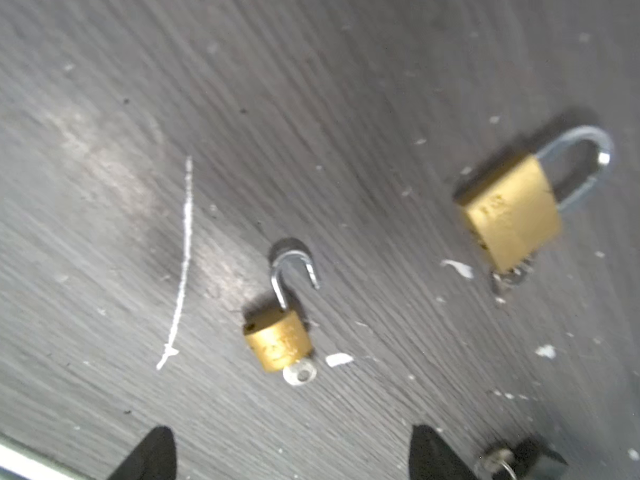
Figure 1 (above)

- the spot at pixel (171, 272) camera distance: 4.6 inches
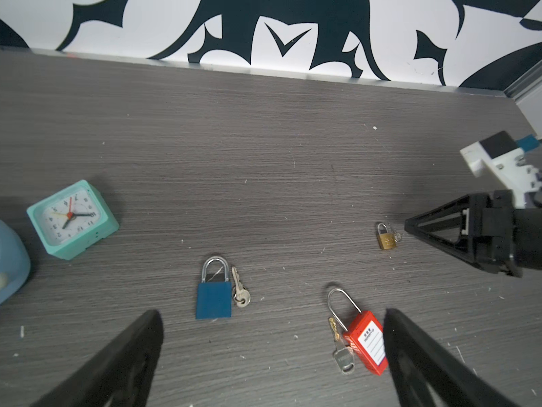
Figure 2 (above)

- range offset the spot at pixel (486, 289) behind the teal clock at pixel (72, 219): 3.3 inches
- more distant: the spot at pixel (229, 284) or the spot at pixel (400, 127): the spot at pixel (400, 127)
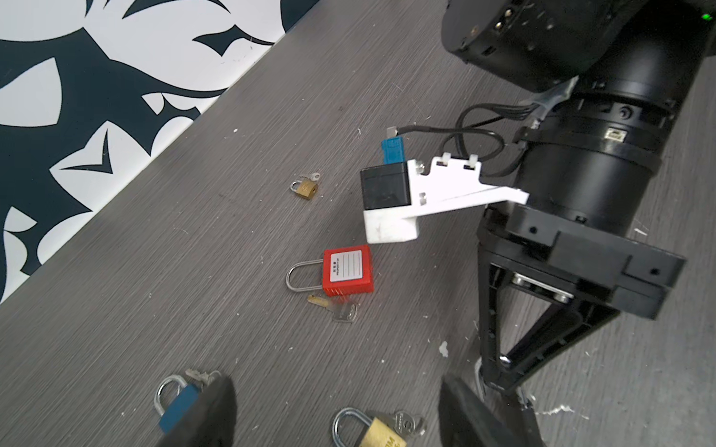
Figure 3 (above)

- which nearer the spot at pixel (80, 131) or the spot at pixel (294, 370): the spot at pixel (294, 370)
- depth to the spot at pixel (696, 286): 10.0 inches
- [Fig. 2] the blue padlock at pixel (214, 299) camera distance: 9.9 inches
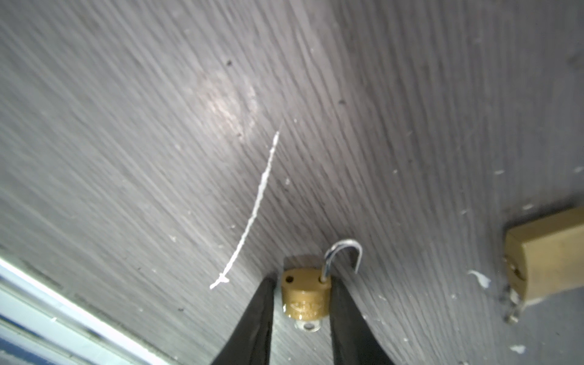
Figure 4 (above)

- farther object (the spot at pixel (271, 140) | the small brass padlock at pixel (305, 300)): the small brass padlock at pixel (305, 300)
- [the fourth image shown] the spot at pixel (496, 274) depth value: 3.6 inches
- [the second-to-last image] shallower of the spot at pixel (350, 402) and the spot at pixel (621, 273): the spot at pixel (621, 273)
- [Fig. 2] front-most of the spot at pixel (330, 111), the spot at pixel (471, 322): the spot at pixel (471, 322)
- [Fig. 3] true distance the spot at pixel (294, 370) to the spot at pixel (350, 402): 2.2 inches
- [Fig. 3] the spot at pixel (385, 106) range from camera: 17.7 inches
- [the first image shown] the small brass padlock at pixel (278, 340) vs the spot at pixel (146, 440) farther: the small brass padlock at pixel (278, 340)
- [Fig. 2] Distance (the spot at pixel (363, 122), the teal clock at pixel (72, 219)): 17.8 inches
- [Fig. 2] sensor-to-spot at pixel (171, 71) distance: 15.4 inches
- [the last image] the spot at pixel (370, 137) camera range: 2.5 inches
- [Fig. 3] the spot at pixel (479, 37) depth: 5.4 inches
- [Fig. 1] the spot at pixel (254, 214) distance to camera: 4.6 inches
